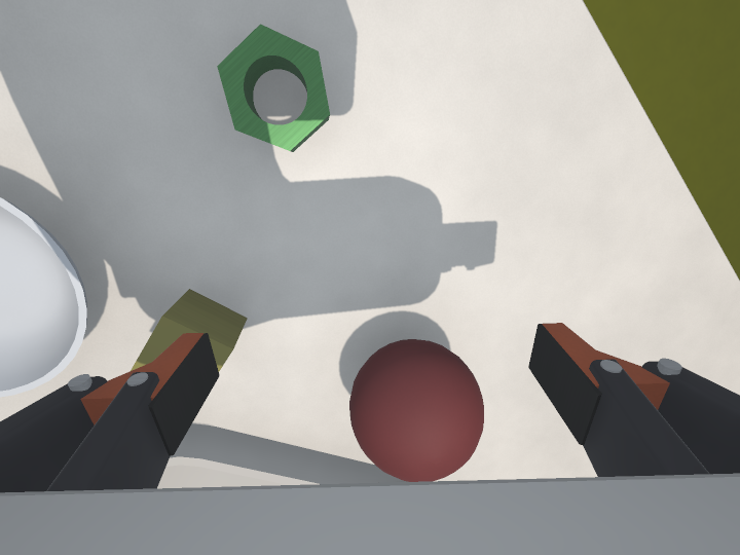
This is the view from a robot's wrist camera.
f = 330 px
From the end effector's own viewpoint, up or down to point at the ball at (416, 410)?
Down.
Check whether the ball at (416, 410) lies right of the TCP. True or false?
True.
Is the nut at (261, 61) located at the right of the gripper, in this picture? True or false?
False.
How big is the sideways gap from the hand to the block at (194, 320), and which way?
0.080 m to the left.
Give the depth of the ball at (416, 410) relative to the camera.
~0.142 m.
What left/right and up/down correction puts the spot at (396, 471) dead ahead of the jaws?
0.011 m to the right and 0.070 m down.
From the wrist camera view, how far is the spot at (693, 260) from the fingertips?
~0.230 m.
